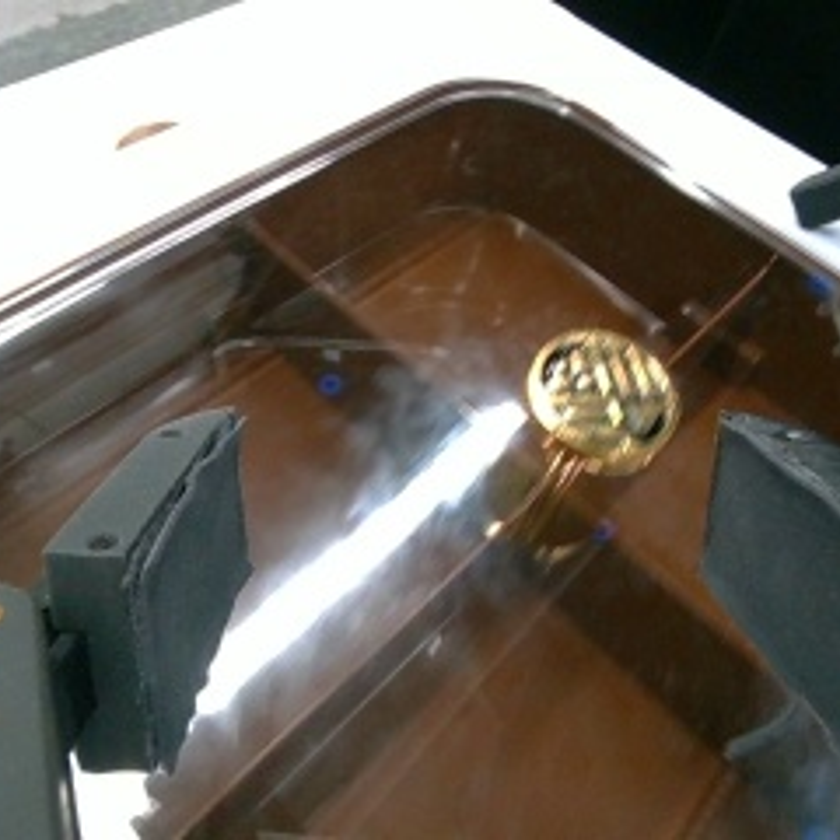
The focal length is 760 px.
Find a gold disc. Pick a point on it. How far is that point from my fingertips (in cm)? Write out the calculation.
Where the fingertips would meet: at (474, 470), depth ≈ 11.4 cm
Gold disc: at (603, 404), depth ≈ 16.1 cm
Ahead = object depth - fingertip depth = 16.1 - 11.4 = 4.7 cm
Right of the fingertips ≈ 3.1 cm
Down from the fingertips ≈ -1.1 cm
Total distance = √(ahead² + right² + down²) = √(4.7² + 3.1² + (-1.1)²) = 5.7 cm
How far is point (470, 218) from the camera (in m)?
0.32
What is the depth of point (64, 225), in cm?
31.5
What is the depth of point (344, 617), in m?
0.22
